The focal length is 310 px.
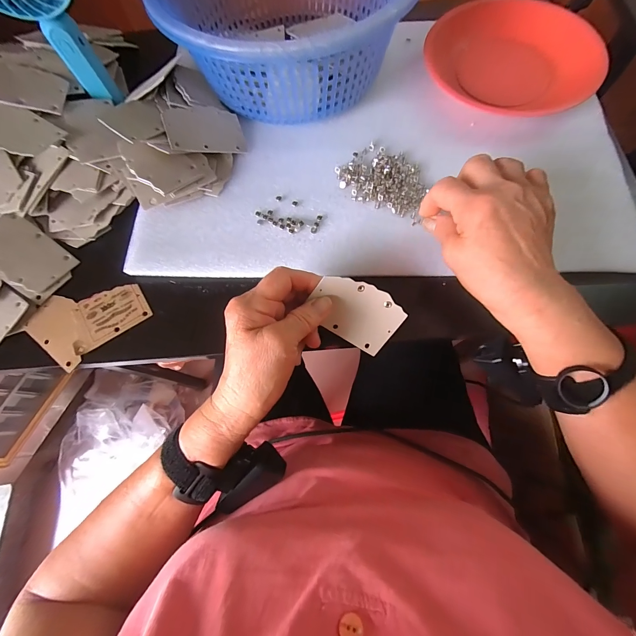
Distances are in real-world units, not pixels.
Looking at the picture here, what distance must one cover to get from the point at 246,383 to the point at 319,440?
0.619 feet

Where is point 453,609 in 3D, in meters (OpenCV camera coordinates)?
(0.071, 0.152, 0.164)

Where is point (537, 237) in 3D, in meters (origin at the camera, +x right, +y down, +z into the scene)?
(0.161, -0.059, 0.230)

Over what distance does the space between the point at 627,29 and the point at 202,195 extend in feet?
2.036

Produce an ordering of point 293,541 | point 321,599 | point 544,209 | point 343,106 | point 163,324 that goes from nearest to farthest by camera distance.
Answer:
point 321,599 < point 293,541 < point 544,209 < point 163,324 < point 343,106

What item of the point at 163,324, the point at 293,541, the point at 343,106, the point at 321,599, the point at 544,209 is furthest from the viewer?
the point at 343,106

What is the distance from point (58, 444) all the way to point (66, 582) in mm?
942

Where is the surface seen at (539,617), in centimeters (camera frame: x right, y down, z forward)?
(11.1, 15.0, 15.7)

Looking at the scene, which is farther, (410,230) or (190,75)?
(190,75)

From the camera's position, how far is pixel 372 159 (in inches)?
13.73

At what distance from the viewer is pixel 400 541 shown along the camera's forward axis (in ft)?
0.644

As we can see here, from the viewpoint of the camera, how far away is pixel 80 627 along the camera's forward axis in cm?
21.4

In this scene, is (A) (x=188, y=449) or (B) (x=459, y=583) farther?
(A) (x=188, y=449)

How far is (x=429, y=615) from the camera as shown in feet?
0.535

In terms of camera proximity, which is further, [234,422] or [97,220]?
[97,220]

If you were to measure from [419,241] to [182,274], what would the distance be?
244 millimetres

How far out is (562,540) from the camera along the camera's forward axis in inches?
14.91

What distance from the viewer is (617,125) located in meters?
1.024

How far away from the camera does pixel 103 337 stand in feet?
1.014

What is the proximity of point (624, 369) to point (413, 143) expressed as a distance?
29.5 cm

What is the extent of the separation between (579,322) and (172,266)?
0.349 metres

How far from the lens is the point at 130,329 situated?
0.313 meters

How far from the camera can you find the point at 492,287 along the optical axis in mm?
234
